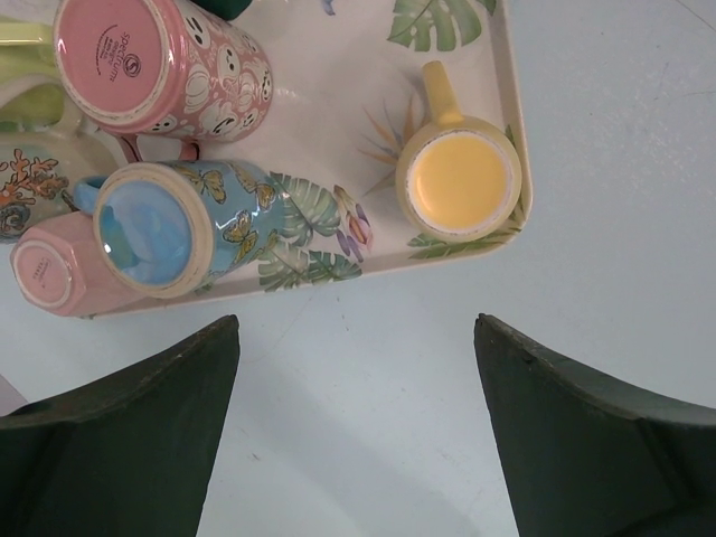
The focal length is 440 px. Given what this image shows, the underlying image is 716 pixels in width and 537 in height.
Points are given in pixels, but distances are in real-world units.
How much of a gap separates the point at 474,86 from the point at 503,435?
0.861ft

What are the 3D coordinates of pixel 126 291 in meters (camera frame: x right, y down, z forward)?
(-0.172, 0.014, 0.317)

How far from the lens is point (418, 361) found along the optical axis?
0.370 m

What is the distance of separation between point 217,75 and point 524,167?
0.688 feet

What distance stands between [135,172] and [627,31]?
324 millimetres

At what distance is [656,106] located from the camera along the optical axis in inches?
11.45

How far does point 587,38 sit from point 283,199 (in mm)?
246

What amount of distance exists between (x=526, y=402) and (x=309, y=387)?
31.8cm

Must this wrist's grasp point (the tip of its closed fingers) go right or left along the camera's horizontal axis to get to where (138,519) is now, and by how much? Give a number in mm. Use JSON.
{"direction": "left", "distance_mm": 41}

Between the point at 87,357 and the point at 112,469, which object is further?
the point at 87,357

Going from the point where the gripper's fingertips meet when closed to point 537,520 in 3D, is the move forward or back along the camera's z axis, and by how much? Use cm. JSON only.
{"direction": "back", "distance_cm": 5.3}

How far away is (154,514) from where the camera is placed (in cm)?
8.8

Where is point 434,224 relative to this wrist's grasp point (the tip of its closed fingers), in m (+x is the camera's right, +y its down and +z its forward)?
(0.041, -0.043, 0.087)

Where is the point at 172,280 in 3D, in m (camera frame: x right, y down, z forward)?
(-0.114, 0.005, 0.264)

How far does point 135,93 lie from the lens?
240 mm

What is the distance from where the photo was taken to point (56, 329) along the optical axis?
1.472 feet

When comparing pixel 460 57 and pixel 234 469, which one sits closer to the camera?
pixel 460 57

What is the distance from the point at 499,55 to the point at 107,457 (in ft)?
1.045

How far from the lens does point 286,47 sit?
32.9 cm

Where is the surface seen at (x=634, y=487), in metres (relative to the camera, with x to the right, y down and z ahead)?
(0.040, 0.031, 0.063)

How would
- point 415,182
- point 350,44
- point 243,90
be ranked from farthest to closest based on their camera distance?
point 350,44
point 243,90
point 415,182

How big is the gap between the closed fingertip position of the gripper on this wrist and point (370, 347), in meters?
0.232

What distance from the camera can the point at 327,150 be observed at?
341 millimetres

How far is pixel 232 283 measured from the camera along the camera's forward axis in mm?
387

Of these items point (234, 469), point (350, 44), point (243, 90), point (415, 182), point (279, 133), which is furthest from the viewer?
point (234, 469)

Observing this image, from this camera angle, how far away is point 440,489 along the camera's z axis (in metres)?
0.394

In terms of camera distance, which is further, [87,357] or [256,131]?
[87,357]
